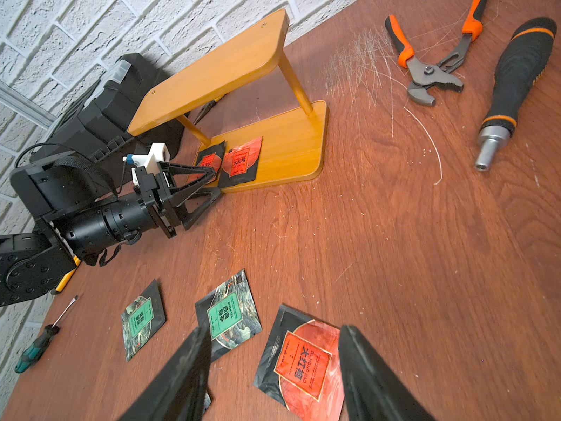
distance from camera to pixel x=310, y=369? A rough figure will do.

Roughly 9 inches from the viewpoint.

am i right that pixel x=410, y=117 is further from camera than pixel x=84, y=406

no

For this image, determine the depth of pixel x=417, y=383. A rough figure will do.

I'd say 8 inches.

